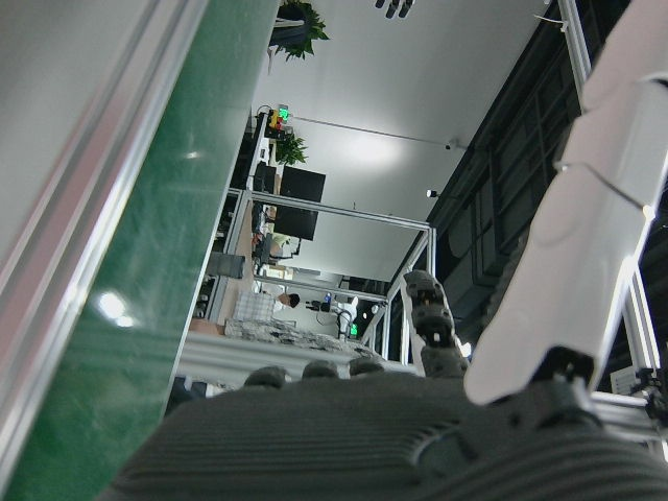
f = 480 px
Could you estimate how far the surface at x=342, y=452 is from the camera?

approx. 8.8 cm

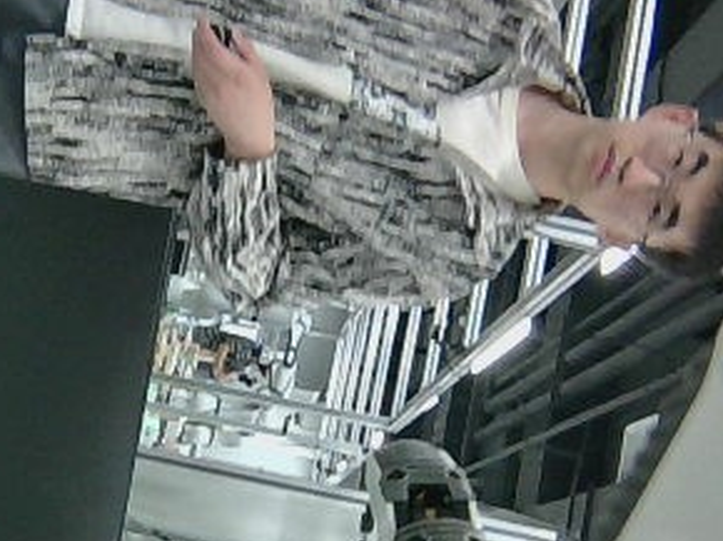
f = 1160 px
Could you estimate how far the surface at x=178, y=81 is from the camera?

approx. 144.0 cm

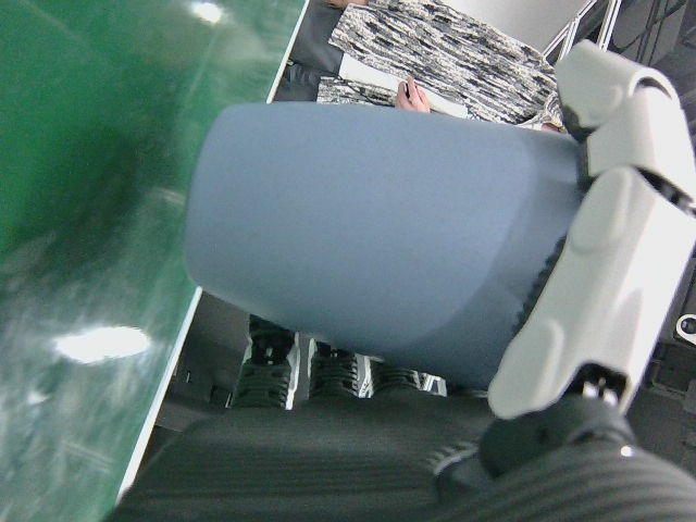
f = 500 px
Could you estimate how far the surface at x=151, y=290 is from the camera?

approx. 20.9 cm

